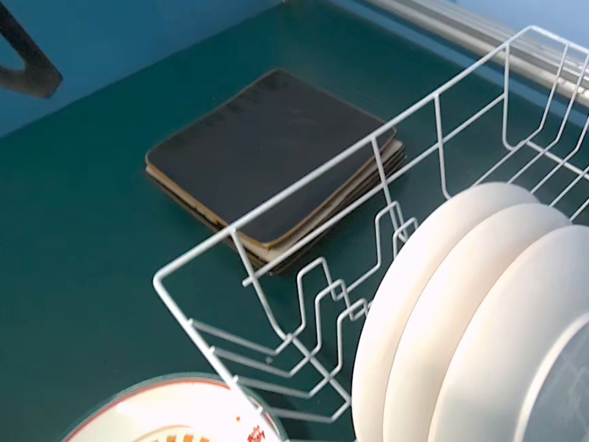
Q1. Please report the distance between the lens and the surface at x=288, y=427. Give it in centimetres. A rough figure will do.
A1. Approx. 37 centimetres

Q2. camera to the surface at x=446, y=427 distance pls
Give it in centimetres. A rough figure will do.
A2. Approx. 20 centimetres

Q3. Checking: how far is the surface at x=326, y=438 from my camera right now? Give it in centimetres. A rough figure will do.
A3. Approx. 35 centimetres

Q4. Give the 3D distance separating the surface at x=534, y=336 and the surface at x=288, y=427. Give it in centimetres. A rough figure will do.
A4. Approx. 23 centimetres

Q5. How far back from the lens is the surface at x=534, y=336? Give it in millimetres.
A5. Approx. 205 millimetres

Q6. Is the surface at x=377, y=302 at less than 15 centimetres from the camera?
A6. Nope

